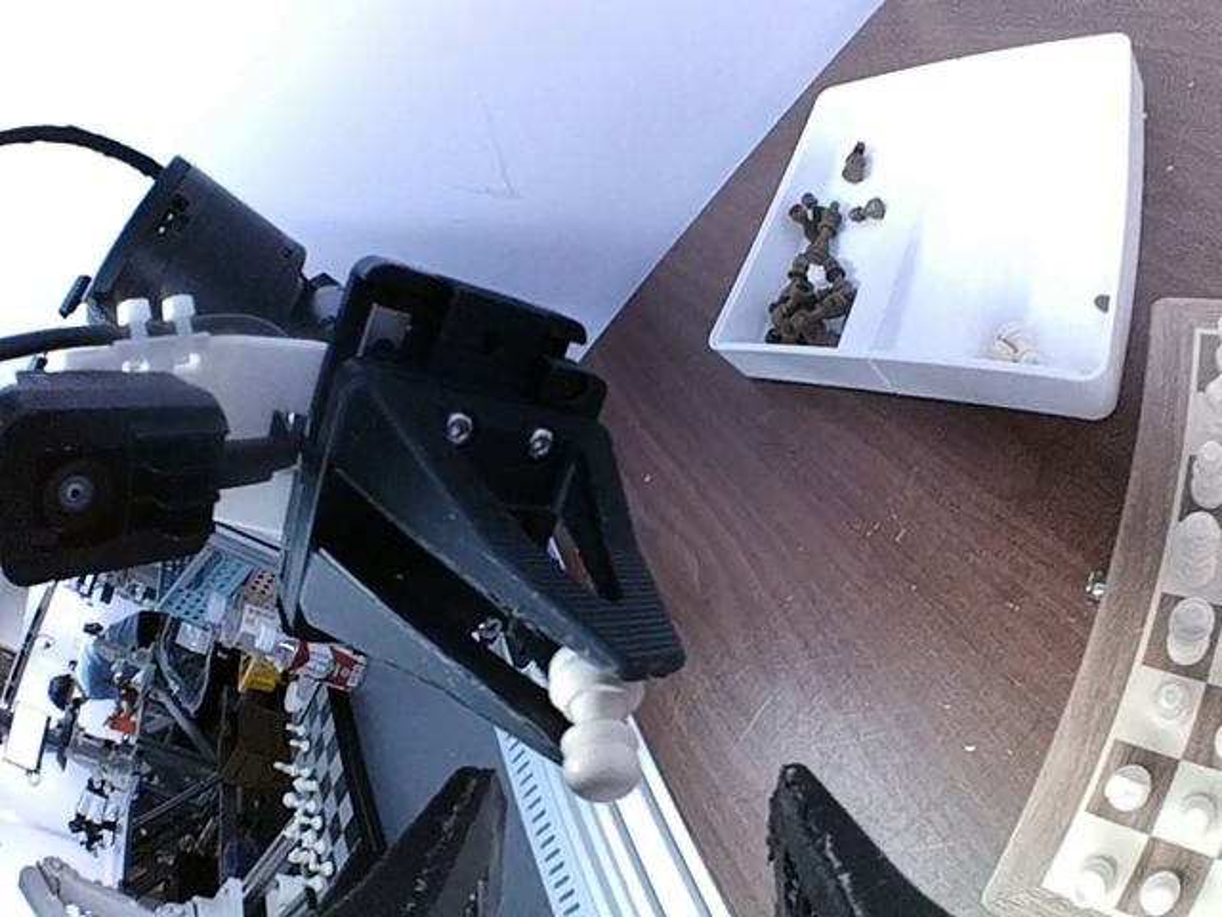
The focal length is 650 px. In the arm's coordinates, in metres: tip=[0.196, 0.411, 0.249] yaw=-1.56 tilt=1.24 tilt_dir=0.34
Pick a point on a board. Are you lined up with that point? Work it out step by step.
Board: at (1072, 826)
Going straight down, the gripper lands at: (630, 800)
Offset right in the image ≈ 0.034 m
Offset up in the image ≈ -0.014 m
Image right, in the arm's axes = (cos(yaw), sin(yaw)) = (cos(-1.56), sin(-1.56)) = (0.011, -1.000)
Image up, in the arm's axes = (-sin(yaw), cos(yaw)) = (1.000, 0.011)
Move = offset right × image right + offset up × image up = 0.034 × (0.011, -1.000) + (-0.014) × (1.000, 0.011) = (-0.014, -0.034) m
Goal = tip + move = (0.196, 0.411) + (-0.014, -0.034) = (0.182, 0.377) m
Distance to move = √((-0.014)² + (-0.034)²) = 0.037 m
Lined up (within 0.02 m)? 0.037 ≥ 0.02, so no
